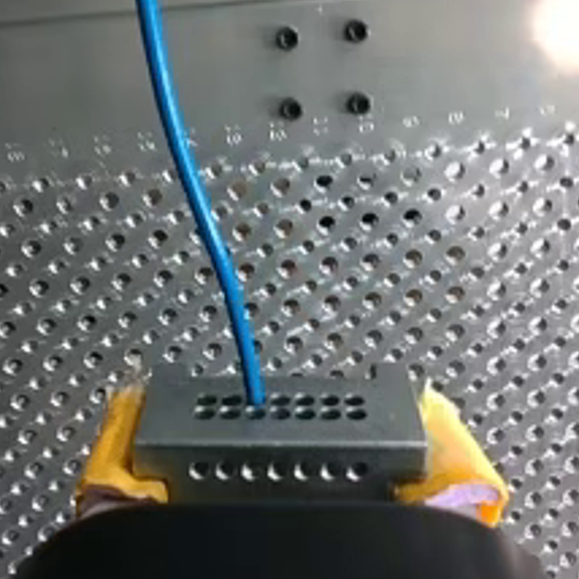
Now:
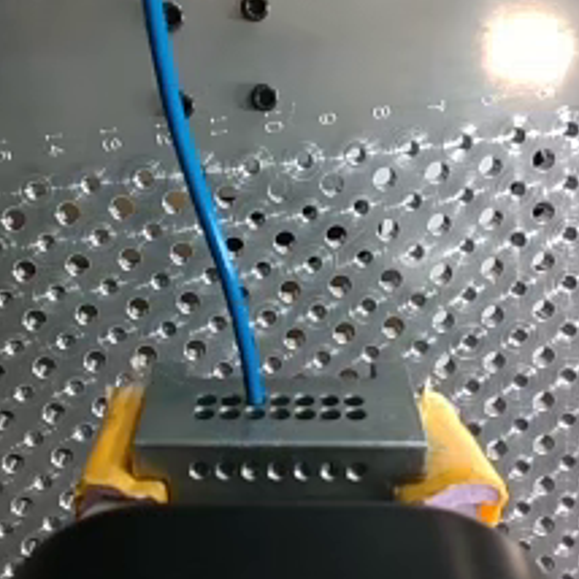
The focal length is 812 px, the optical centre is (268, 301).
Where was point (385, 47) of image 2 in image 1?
[461, 64]
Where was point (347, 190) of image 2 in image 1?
[423, 180]
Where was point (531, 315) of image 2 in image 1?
[572, 287]
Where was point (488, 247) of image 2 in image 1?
[538, 230]
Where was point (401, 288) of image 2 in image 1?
[464, 261]
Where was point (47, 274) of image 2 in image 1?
[176, 241]
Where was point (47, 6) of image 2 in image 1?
[190, 27]
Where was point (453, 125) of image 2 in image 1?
[514, 129]
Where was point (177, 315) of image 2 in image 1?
[278, 278]
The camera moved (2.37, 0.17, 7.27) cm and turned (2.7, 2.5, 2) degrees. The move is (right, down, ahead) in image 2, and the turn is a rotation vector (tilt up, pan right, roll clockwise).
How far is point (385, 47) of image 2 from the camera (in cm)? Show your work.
Match in image 1: (461, 64)
Lens distortion: small
Corrected for the turn = (461, 64) rotated by (-2.7, -2.5, -2) degrees = (414, 101)
Shift in y = 101 - 47 = 54 px
Pixels from centre = 101 - 301 = -200 px
Depth = (focal length · move down - pixels from centre · move ahead) / shift = (812 · 0.17 - (-200) · 7.27) / 54 = (138.04 - (-1454)) / 54 = 1592.04 / 54 = 29.5 cm
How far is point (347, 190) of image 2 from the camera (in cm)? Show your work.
Match in image 1: (423, 180)
Lens distortion: small
Corrected for the turn = (423, 180) rotated by (-2.7, -2.5, -2) degrees = (382, 215)
Shift in x = 382 - 347 = 35 px
Pixels from centre = 382 - 268 = 114 px
Depth = (focal length · move right - pixels from centre · move ahead) / shift = (812 · 2.37 - 114 · 7.27) / 35 = (1924.44 - 828.78) / 35 = 1095.66 / 35 = 31.3 cm
